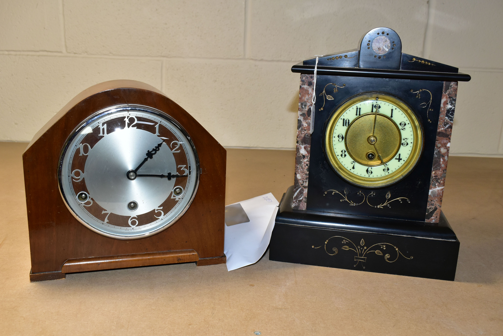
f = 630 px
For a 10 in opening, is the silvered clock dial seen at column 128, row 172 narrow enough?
Yes.
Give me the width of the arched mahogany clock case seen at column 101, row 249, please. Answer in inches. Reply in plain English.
The span of the arched mahogany clock case seen at column 101, row 249 from edge to edge is 10.0 in.
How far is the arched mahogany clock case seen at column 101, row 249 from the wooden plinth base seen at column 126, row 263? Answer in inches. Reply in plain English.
The direct distance between the arched mahogany clock case seen at column 101, row 249 and the wooden plinth base seen at column 126, row 263 works out to 1.5 in.
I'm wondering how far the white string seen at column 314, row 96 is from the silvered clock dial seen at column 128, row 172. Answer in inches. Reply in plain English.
In the real scene, the silvered clock dial seen at column 128, row 172 and the white string seen at column 314, row 96 are separated by 10.6 in, point to point.
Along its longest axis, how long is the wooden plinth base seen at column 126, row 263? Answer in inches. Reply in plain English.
At full length, the wooden plinth base seen at column 126, row 263 measures close to 10.0 in.
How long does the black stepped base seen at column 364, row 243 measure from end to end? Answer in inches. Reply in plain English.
Measured along its longest side, the black stepped base seen at column 364, row 243 is about 10.0 in.
